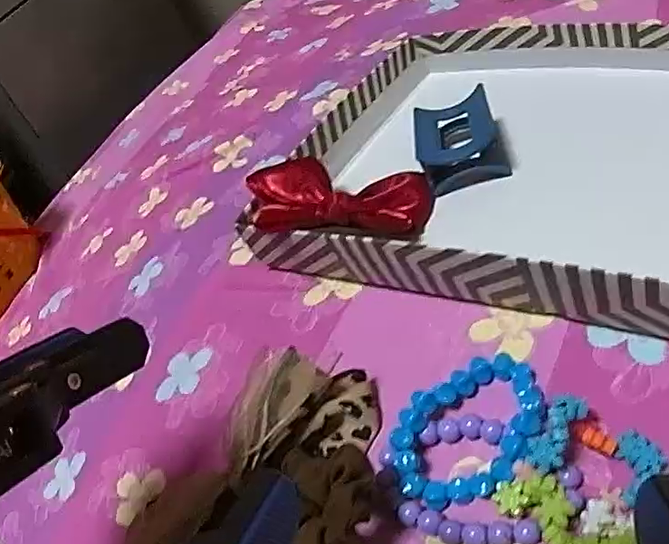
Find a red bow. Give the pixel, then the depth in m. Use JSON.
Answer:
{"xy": [340, 198], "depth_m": 0.305}

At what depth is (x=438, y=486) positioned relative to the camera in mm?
189

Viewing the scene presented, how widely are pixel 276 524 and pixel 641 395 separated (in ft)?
0.488

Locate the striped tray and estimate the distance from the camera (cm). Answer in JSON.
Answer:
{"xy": [576, 304], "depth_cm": 20.4}

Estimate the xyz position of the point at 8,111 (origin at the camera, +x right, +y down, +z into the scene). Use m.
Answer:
(-0.819, -0.403, 1.156)

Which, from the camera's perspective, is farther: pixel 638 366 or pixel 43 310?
pixel 43 310

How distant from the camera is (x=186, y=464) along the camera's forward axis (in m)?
0.268

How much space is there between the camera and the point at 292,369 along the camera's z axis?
0.722 feet

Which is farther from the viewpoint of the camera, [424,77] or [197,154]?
[197,154]

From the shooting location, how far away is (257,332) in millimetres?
310

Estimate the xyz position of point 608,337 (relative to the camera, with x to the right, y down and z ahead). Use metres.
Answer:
(0.110, 0.025, 0.204)

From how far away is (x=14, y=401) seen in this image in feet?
0.383

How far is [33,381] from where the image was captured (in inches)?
5.52

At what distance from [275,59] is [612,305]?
1.927 feet

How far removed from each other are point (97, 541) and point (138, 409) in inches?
3.33

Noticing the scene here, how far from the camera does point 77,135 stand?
4.211 feet

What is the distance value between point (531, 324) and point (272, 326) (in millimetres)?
144

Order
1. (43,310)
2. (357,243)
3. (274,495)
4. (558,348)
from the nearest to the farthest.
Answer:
(274,495), (558,348), (357,243), (43,310)

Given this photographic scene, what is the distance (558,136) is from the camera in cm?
30.7
